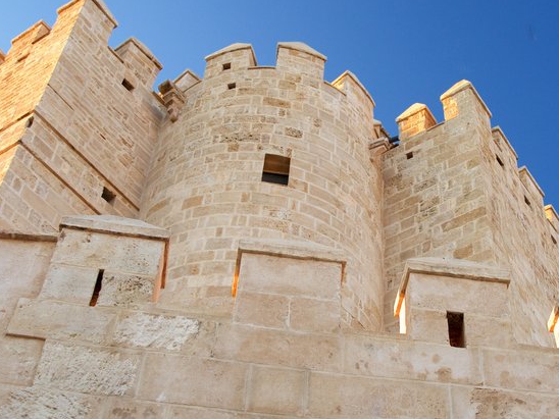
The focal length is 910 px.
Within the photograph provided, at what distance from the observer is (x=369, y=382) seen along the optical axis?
4.80 metres

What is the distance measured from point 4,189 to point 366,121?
18.2ft

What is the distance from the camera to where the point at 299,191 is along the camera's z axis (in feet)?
36.6

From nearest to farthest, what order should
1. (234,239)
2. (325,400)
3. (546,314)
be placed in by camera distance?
(325,400), (234,239), (546,314)

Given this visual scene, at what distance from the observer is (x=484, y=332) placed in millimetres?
5117

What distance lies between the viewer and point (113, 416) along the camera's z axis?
456 cm

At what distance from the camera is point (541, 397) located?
189 inches

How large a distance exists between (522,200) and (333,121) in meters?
3.49

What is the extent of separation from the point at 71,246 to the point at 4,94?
829 centimetres

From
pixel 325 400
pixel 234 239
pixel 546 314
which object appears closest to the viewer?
pixel 325 400

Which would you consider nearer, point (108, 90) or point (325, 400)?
point (325, 400)

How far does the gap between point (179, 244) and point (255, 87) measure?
10.4 feet

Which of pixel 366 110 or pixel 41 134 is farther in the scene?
pixel 366 110

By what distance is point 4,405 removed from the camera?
454cm

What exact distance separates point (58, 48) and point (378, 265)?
537 cm

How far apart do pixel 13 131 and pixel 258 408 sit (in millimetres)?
7701

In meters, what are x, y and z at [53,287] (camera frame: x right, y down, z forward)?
(-1.24, 0.43, 5.14)

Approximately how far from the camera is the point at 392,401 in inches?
186

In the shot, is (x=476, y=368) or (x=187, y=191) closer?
(x=476, y=368)

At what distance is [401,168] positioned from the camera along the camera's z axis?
44.0ft

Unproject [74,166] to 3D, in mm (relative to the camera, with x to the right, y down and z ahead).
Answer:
(-2542, -530, 11691)

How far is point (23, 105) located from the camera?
1198 cm

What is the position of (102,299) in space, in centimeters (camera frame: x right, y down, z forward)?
(-97, 50, 512)
